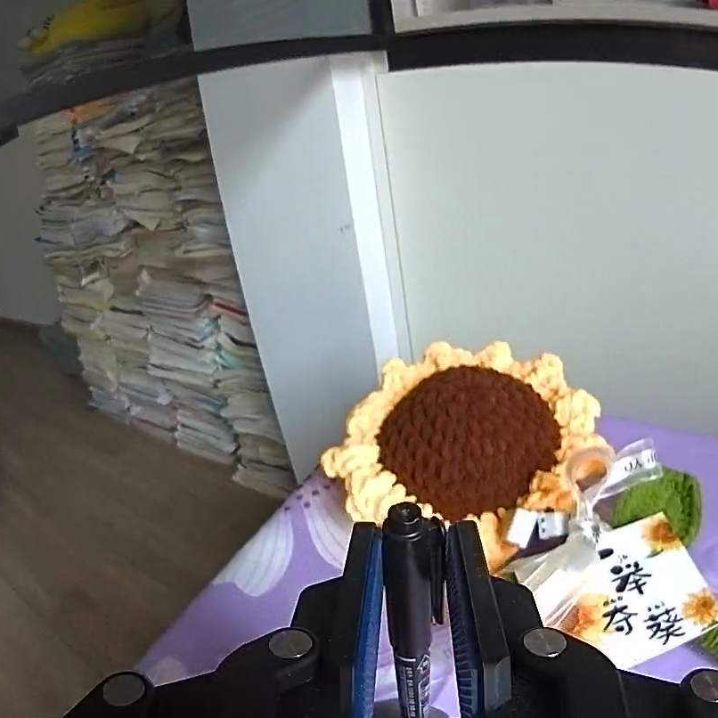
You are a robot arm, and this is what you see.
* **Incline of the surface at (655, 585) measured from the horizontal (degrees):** 8
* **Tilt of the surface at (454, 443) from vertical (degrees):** 57
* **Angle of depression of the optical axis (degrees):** 29
